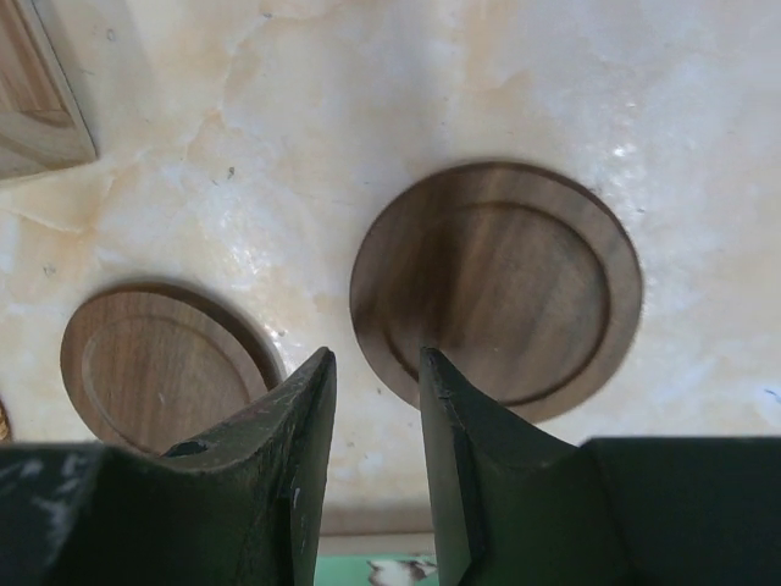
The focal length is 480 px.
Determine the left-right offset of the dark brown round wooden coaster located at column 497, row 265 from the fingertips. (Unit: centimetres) 3.6 centimetres to the right
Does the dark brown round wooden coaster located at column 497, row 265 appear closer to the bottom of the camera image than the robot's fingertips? no
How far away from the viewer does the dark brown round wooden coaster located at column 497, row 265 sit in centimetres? about 14.4 centimetres
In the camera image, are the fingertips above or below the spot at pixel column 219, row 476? above
